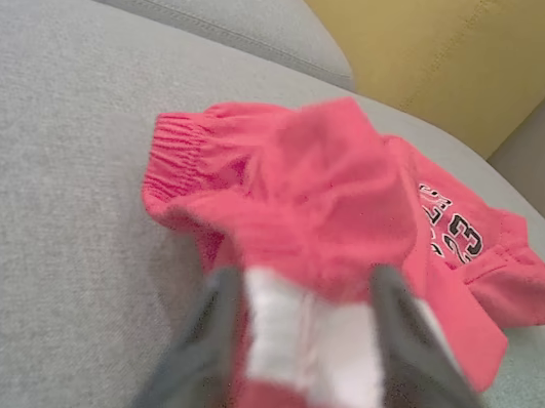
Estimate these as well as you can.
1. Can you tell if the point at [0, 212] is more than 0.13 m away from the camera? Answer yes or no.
yes
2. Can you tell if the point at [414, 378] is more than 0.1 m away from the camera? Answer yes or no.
no
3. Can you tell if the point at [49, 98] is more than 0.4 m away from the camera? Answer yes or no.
no
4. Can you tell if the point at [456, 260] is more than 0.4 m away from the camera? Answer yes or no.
no
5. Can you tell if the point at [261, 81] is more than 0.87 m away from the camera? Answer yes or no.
no
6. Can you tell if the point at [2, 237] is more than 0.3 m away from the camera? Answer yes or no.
no
